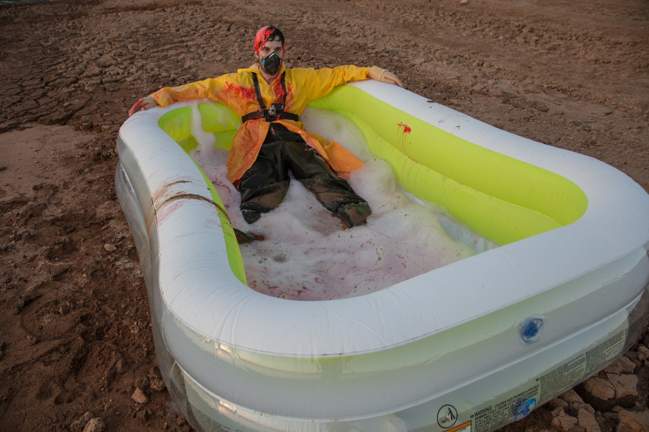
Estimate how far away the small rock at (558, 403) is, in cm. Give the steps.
Edge pixels: (549, 402), (568, 404)
Real size ≈ 6.3 cm
Size in the image = √((568 - 549)² + (404 - 402)²) = 19 px
Focal length ≈ 480 px
Distance = focal length · real size / size in the image = 480 · 6.3 / 19 = 159.2 cm
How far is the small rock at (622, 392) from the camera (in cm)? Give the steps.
Edge pixels: (622, 373), (622, 407)
Real size ≈ 10.8 cm
Size in the image = 407 - 373 = 34 px
Distance = focal length · real size / size in the image = 480 · 10.8 / 34 = 152.5 cm
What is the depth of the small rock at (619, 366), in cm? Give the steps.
Edge pixels: (604, 369), (635, 367)
Real size ≈ 11.0 cm
Size in the image = √((635 - 604)² + (369 - 367)²) = 31 px
Distance = focal length · real size / size in the image = 480 · 11.0 / 31 = 170.3 cm
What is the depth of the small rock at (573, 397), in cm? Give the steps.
Edge pixels: (570, 389), (582, 403)
Real size ≈ 6.1 cm
Size in the image = √((582 - 570)² + (403 - 389)²) = 18 px
Distance = focal length · real size / size in the image = 480 · 6.1 / 18 = 162.7 cm
